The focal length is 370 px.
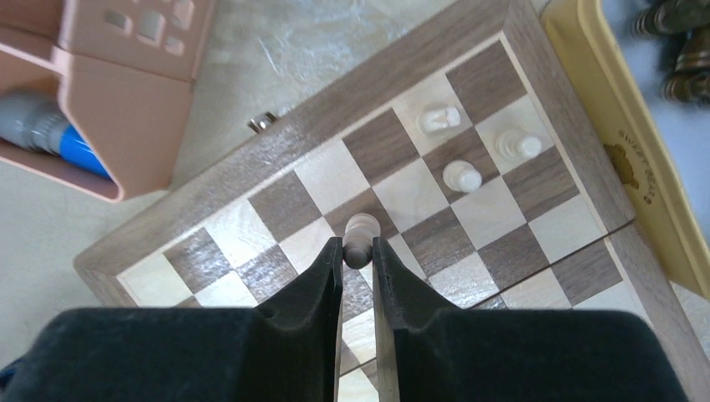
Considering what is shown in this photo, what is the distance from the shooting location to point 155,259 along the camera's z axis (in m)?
0.21

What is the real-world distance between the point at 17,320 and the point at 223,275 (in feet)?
0.55

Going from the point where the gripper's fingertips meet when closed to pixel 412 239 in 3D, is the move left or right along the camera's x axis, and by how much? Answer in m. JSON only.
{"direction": "right", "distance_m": 0.029}

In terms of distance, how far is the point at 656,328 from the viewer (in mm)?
203

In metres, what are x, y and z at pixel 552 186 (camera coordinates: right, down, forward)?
(0.100, -0.011, 0.189)

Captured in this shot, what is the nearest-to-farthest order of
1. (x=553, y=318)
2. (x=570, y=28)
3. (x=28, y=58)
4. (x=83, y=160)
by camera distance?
(x=553, y=318), (x=28, y=58), (x=570, y=28), (x=83, y=160)

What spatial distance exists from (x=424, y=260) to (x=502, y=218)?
0.05m

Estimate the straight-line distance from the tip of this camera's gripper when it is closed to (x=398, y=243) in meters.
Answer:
0.05

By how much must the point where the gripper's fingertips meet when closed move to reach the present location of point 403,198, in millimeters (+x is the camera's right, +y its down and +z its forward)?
(24, -20, 45)

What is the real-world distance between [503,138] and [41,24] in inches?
9.88

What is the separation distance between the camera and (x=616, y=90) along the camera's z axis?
0.518 feet

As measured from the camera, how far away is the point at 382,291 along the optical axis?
0.291 feet

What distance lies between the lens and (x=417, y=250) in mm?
200

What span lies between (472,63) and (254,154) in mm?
121

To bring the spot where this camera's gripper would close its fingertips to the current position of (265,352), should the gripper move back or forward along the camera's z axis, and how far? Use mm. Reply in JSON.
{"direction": "back", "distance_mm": 108}

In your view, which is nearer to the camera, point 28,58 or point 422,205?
point 28,58

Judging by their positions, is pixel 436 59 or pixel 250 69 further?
pixel 250 69

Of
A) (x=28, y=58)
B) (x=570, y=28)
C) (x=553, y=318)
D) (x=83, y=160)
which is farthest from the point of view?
(x=83, y=160)

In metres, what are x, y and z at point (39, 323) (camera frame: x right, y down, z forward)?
(-0.223, 0.081, 0.249)

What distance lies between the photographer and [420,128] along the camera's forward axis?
0.19m

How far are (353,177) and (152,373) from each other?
16.6cm

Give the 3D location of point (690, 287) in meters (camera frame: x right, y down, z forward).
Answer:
(0.171, 0.042, 0.187)

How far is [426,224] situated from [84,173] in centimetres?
18.6

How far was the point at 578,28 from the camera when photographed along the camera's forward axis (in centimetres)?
15.7

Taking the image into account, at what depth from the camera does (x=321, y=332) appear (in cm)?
6.8

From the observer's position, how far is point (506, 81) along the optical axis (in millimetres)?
180

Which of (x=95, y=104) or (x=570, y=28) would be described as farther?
(x=570, y=28)
